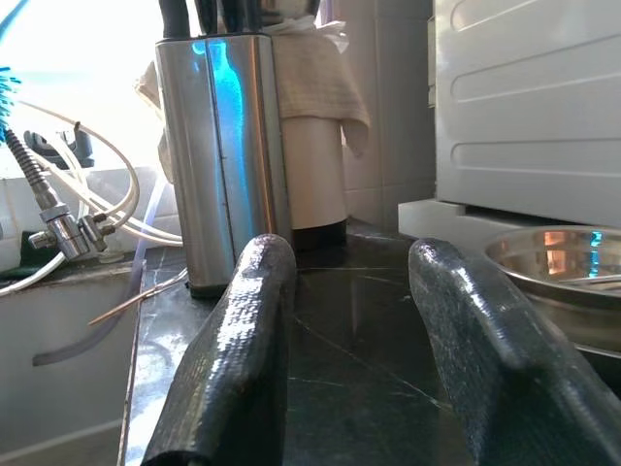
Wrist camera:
[request] Estimate depth: the steel knife block at 223,154. Round it.
[reply] 0.36 metres
[request] what is distance of the surface at 93,309 to the camera
Round it.
[reply] 0.52 metres
[request] I'm wondering how far the steel knife block at 223,154 is from the surface at 93,309. Round it.
[reply] 0.31 metres
[request] the camera and the surface at 89,230 less than 0.8 metres apart? (yes/no)
[reply] yes
[request] How far apart are the surface at 89,230 and the surface at 382,120 in real space, point to point? Round it.
[reply] 0.51 metres
